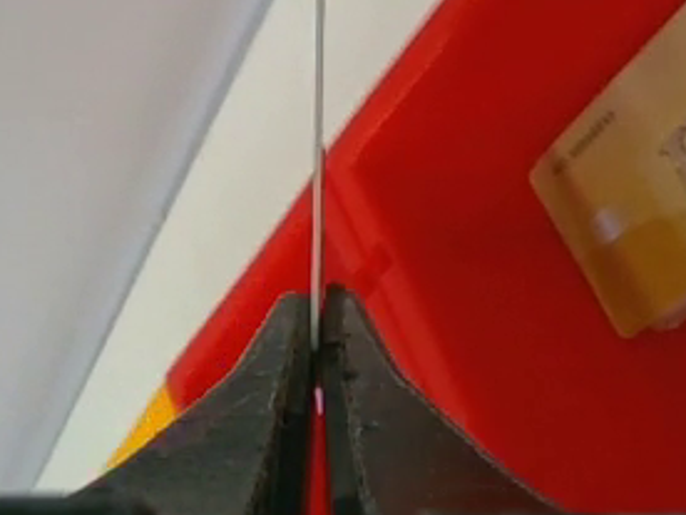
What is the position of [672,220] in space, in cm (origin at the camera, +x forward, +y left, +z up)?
(23.3, -7.9, 0.9)

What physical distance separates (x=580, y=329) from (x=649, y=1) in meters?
0.082

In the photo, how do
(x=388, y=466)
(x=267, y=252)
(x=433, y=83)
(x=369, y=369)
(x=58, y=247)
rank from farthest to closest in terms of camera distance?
1. (x=58, y=247)
2. (x=267, y=252)
3. (x=433, y=83)
4. (x=369, y=369)
5. (x=388, y=466)

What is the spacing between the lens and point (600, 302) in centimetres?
25.5

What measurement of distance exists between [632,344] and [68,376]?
1.538ft

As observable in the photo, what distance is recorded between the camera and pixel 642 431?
23.4cm

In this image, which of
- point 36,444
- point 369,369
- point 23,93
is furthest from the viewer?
point 36,444

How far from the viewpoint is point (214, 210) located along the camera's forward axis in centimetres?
47.4

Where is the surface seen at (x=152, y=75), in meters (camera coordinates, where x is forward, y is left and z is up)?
(0.461, 0.091, 0.087)

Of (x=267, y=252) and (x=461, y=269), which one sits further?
(x=267, y=252)

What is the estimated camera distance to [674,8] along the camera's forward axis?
0.747ft

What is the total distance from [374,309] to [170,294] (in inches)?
11.48

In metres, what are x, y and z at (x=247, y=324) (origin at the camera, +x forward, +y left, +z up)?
(0.298, 0.029, -0.020)

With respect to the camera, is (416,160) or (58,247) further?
(58,247)

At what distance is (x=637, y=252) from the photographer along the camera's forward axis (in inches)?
9.55

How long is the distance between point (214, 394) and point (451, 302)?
0.132 metres

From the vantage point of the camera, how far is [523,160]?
0.260 metres

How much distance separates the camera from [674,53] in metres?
0.228

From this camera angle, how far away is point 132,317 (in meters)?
0.553

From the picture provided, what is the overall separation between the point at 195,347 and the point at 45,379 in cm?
35.3

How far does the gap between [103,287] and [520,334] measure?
391 mm

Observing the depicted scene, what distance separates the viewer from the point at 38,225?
1.684 ft

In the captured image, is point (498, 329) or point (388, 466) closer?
point (388, 466)
